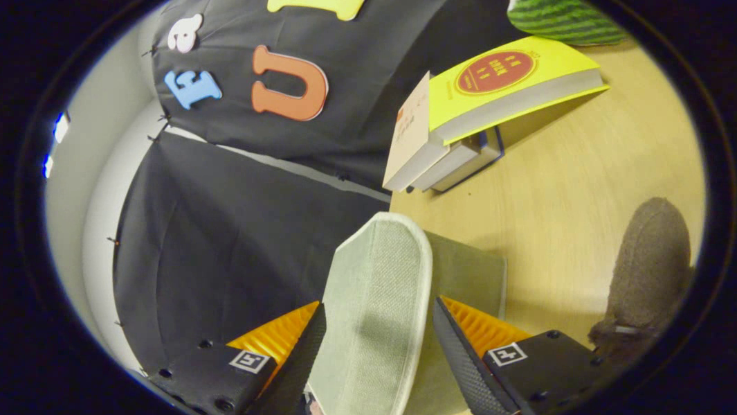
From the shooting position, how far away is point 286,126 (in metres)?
0.834

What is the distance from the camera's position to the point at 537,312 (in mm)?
166

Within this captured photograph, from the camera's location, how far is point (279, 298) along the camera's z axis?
3.063 feet

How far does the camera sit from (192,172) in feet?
3.186

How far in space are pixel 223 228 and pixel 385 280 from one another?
1.079m

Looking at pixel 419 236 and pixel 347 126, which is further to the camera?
pixel 347 126

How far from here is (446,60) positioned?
1.387 feet

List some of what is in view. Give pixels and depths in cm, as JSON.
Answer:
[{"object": "table", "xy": [569, 191], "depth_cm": 17.6}]

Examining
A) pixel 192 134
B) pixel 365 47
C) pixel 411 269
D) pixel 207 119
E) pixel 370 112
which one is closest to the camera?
pixel 411 269

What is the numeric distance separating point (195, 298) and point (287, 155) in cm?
97.7

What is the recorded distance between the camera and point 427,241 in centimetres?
16.7

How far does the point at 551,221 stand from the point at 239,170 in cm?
119.6

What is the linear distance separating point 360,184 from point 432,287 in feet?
3.044

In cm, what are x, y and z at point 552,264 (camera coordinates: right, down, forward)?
(19.4, 6.7, 17.4)

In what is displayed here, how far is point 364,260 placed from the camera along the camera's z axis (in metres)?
0.169

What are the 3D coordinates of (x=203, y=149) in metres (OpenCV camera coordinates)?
(-0.937, -0.381, 1.003)

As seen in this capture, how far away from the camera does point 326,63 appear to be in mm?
526

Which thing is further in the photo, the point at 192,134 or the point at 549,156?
the point at 192,134
